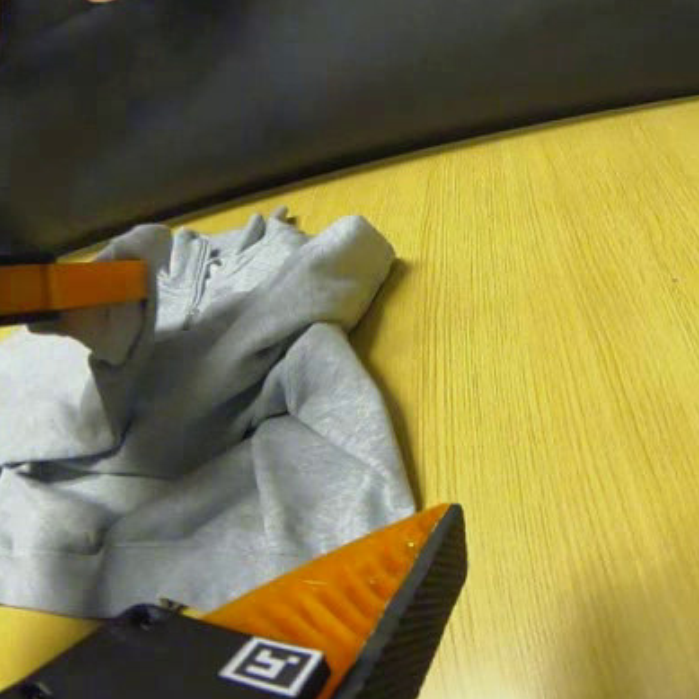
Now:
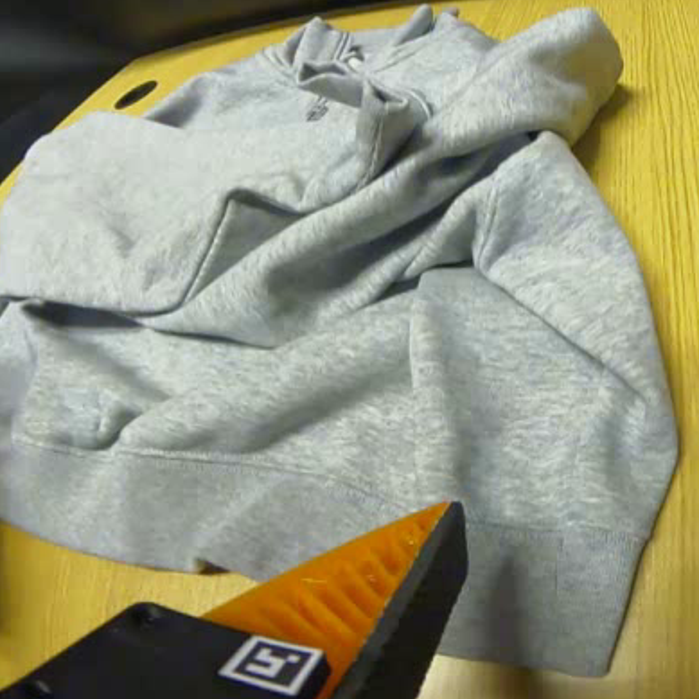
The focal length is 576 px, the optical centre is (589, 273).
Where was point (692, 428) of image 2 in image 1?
[429, 490]
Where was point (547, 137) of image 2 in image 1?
[316, 327]
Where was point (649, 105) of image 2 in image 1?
[419, 271]
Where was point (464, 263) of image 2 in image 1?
[283, 413]
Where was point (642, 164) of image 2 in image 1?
[406, 323]
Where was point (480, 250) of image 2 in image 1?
[290, 403]
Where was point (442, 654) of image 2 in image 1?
hidden
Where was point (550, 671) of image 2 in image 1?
hidden
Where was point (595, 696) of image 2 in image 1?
hidden
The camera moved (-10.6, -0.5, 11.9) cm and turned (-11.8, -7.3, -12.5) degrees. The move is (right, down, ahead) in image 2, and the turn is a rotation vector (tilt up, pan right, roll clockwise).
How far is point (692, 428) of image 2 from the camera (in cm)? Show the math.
Same point in image 1: (429, 490)
Lens distortion: too large to triangulate
Depth ~ 19.2 cm
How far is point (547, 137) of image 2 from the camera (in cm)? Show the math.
Same point in image 1: (316, 327)
Lens distortion: too large to triangulate
Depth ~ 22.7 cm
